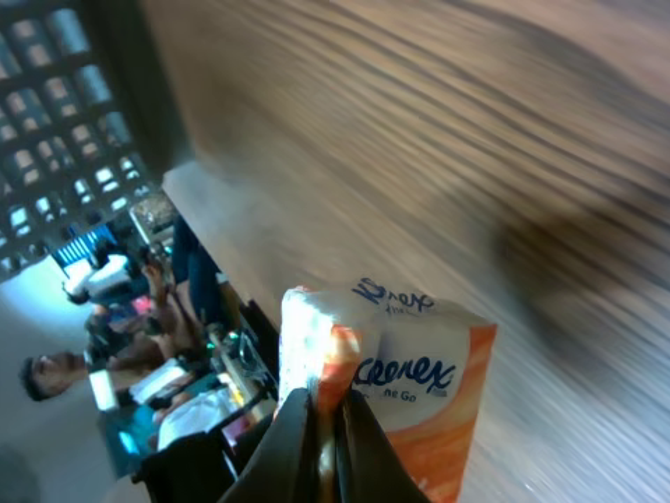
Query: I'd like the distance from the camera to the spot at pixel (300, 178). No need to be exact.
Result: 8 inches.
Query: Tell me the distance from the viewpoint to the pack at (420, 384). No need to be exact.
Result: 4 inches.
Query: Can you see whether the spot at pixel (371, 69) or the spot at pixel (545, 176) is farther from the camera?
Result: The spot at pixel (371, 69).
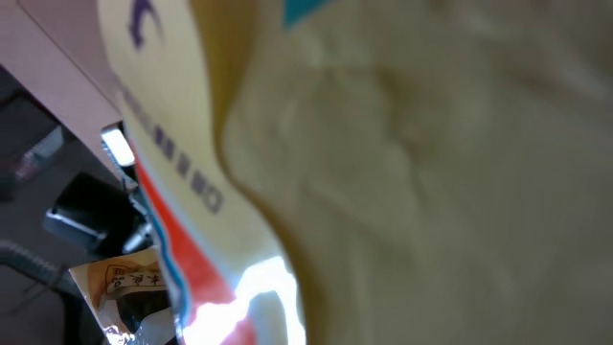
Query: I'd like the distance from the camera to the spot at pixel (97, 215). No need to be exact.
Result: 13 inches.
